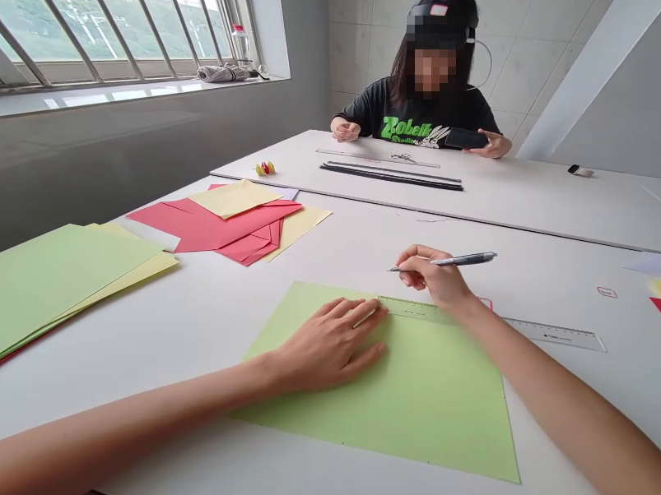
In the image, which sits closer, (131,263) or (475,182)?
(131,263)

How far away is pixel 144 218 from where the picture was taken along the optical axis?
1.849 ft

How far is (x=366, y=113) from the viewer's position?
3.066 ft

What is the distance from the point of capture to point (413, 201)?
1.917 ft

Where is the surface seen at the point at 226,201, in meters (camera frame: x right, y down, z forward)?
(-0.220, -0.131, 0.600)

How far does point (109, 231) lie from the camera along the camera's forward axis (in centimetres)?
52.2

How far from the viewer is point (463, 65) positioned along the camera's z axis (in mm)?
692

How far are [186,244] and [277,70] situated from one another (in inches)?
50.70

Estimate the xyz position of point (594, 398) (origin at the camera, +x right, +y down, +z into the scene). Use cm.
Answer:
(23.3, 17.8, 20.0)

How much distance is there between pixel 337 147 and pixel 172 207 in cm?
57.7

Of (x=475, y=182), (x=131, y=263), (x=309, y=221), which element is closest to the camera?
(x=131, y=263)

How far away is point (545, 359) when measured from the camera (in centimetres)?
22.6

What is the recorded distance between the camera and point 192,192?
2.120 feet

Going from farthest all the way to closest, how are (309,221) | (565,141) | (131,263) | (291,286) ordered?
(565,141) > (309,221) > (131,263) > (291,286)

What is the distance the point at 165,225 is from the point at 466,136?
0.76m

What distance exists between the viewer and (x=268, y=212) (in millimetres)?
559

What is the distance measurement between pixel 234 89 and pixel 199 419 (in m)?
1.38

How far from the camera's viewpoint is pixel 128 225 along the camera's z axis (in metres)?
0.54

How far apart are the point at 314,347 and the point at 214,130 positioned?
50.43 inches

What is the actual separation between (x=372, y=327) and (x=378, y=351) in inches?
1.37

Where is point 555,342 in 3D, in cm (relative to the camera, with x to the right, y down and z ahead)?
(30.2, 17.1, 31.1)

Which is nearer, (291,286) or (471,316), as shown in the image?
(471,316)

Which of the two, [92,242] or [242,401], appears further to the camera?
[92,242]
